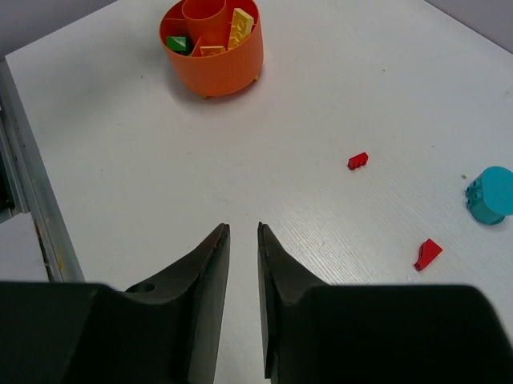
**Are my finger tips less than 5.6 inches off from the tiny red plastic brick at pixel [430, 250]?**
no

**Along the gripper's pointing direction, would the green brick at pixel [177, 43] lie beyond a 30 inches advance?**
no

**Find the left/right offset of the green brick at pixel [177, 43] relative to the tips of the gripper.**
4.5 inches to the left

